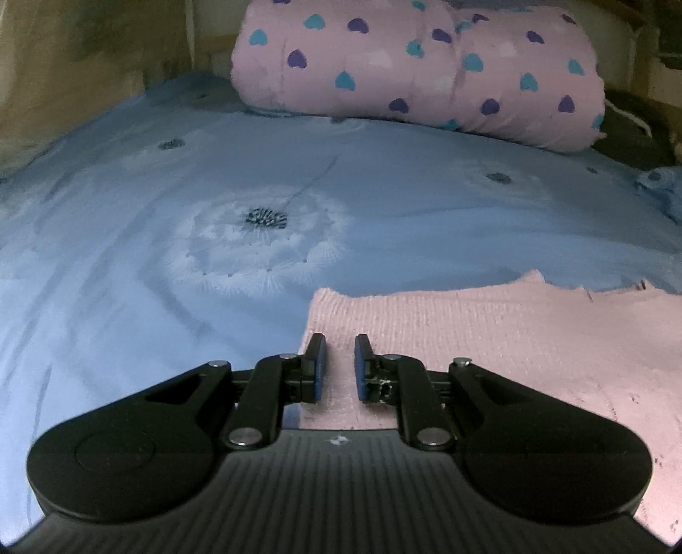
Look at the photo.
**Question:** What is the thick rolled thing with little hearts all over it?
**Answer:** It looks like a rolled-up pink blanket or quilt.

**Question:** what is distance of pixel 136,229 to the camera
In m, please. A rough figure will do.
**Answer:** ~0.30m

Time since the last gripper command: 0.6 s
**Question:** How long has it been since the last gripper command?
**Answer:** 0.6 seconds

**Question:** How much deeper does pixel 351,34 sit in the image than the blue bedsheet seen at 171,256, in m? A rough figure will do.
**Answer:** ~0.24m

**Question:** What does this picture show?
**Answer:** A black robot gripper is closing in on a pale pink cloth lying on a blue, dandelion-patterned sheet, with a rolled-up pink bundle behind.

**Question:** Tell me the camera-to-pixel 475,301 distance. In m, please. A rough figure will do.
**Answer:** ~0.21m

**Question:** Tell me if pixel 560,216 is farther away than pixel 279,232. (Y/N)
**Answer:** Y

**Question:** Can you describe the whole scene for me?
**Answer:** A black two-fingered gripper reaches in from the bottom of the view, over a blue sheet printed with white dandelion-like shapes. A pale pink piece of ribbed fabric lies in front of it on the right. At the far end rests a thick pink roll covered in blue, purple and pale hearts.

